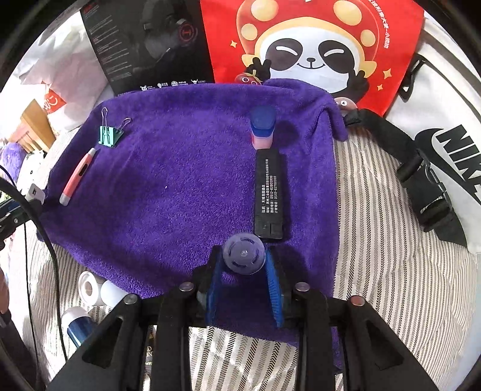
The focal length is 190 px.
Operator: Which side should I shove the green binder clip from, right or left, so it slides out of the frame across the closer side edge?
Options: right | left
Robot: right
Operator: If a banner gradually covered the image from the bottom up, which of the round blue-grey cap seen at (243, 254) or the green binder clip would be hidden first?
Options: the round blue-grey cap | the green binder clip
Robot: the round blue-grey cap
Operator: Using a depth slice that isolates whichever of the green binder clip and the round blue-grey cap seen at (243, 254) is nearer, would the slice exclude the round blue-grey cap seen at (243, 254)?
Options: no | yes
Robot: no
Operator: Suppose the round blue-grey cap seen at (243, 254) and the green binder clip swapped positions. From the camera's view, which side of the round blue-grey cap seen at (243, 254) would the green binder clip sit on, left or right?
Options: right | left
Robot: right
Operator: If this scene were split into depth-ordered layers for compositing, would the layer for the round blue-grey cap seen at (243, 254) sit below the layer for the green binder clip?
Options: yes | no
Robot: no
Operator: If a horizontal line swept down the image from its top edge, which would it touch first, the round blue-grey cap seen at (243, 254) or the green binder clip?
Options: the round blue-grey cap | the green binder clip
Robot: the green binder clip
